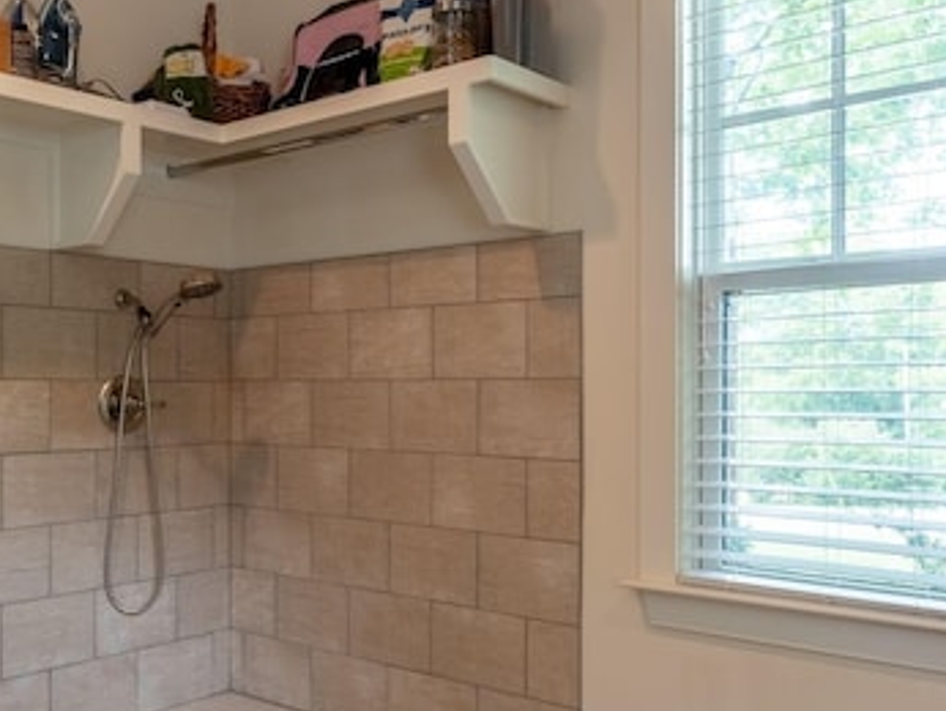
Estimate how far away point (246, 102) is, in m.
3.203
